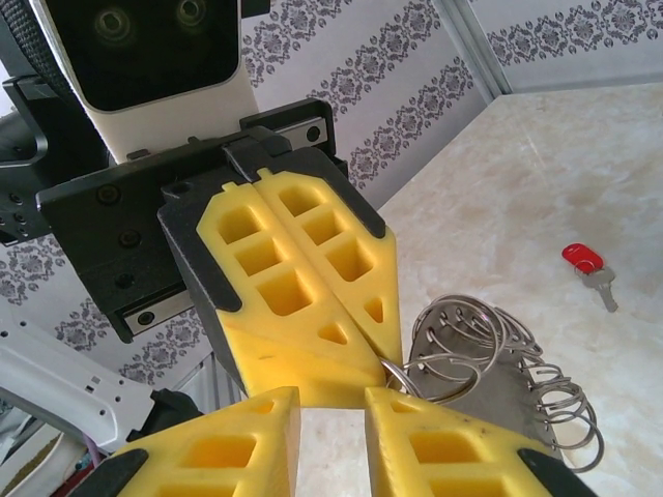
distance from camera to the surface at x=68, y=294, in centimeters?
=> Around 69.3 centimeters.
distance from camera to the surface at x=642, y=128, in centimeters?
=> Around 47.5 centimeters.
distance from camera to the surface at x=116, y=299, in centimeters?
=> Around 13.1 centimeters.
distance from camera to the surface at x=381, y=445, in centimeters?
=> Around 6.8 centimeters.
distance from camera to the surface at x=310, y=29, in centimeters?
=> Around 68.9 centimeters.
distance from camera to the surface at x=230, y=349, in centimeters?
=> Around 9.7 centimeters.
